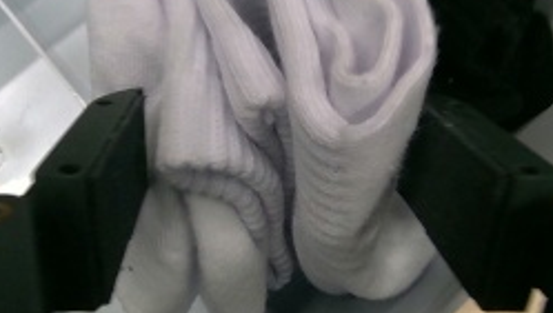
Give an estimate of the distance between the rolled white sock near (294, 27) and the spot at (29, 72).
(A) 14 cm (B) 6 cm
A
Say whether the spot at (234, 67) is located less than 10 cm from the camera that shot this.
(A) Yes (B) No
A
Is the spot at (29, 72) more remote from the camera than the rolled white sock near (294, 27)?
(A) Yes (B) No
A
